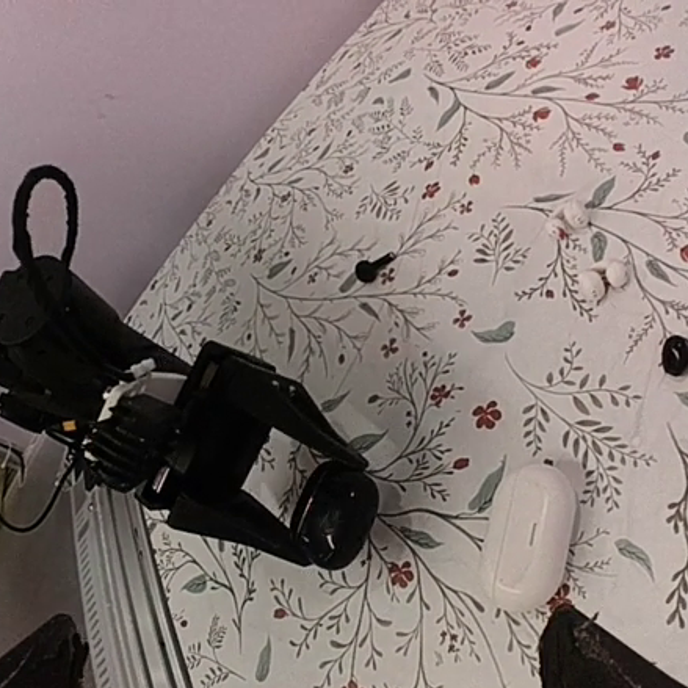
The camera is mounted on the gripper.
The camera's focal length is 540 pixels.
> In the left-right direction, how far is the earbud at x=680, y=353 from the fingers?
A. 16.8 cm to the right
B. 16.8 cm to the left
A
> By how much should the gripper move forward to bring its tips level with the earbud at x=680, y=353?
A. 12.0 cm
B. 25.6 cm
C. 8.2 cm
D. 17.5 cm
A
